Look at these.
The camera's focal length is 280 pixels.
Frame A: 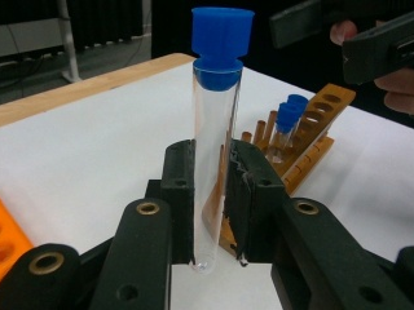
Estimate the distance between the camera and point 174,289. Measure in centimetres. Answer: 22.1 centimeters.
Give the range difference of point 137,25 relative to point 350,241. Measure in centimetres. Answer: 245.2 centimeters.
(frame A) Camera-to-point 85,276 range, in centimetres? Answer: 6.2 centimeters.
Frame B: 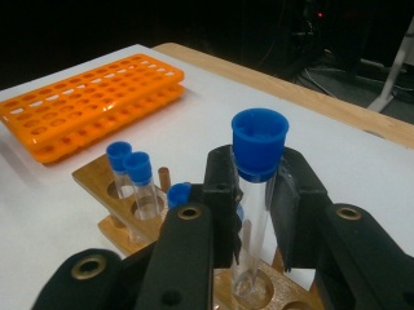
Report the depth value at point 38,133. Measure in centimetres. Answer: 35.1 centimeters.
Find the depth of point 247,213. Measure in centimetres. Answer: 8.4 centimeters.
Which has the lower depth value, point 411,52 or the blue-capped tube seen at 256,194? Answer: The blue-capped tube seen at 256,194.
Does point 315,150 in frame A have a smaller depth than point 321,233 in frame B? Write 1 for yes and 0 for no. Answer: 0
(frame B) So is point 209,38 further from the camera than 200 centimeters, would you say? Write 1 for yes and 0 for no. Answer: 0
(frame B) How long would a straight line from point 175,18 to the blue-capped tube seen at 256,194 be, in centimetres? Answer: 170.2 centimeters.
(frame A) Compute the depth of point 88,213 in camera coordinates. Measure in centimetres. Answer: 26.5 centimeters.
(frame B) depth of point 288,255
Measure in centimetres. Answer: 7.8 centimeters.
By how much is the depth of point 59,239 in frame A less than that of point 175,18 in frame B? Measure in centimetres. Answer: 134.2 centimeters.
